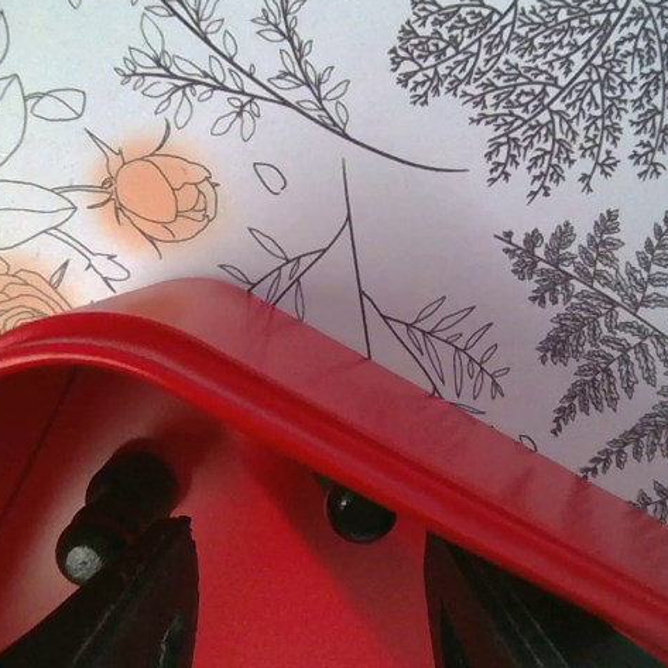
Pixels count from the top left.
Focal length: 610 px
### What's the move from fingertips to the red tray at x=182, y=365, per gripper axis?
A: left by 14 millimeters; down by 43 millimeters; back by 18 millimeters
B: left by 14 millimeters; up by 43 millimeters; back by 18 millimeters
B

